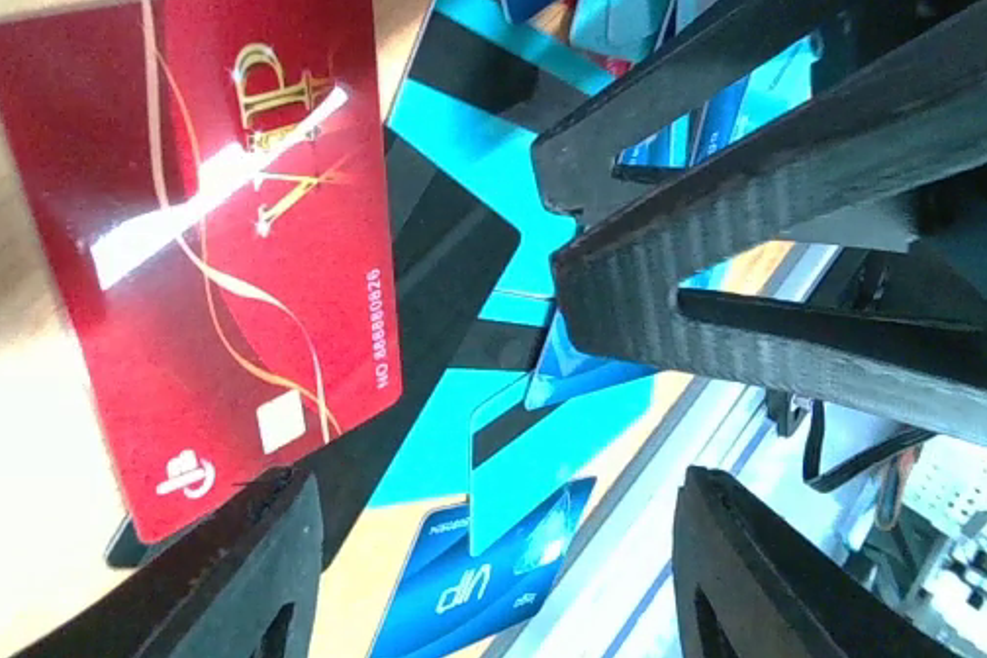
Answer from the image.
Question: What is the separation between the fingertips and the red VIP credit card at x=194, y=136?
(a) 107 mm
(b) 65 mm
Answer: b

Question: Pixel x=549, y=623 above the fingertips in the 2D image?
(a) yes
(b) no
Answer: b

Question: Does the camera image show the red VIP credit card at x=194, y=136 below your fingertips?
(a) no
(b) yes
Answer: a

